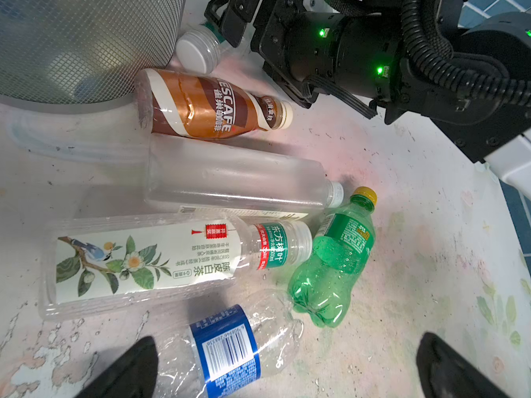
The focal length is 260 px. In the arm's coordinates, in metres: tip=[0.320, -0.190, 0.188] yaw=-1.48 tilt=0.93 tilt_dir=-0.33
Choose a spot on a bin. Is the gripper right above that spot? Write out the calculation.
Bin: at (40, 15)
Spot straight below the gripper: (186, 317)
Gap right in the image: about -0.118 m
Gap up in the image: about 0.157 m
Image right, in the arm's axes = (cos(yaw), sin(yaw)) = (cos(-1.48), sin(-1.48)) = (0.091, -0.996)
Image up, in the arm's axes = (-sin(yaw), cos(yaw)) = (0.996, 0.091)
Move = gap right * image right + gap up * image up = -0.118 * (0.091, -0.996) + 0.157 * (0.996, 0.091) = (0.146, 0.132) m
Goal = tip + move = (0.320, -0.190) + (0.146, 0.132) = (0.466, -0.058) m
Length of the move = sqrt(0.146^2 + 0.132^2) = 0.197 m
Lined up (within 0.02 m)? 0.197 >= 0.02, so no
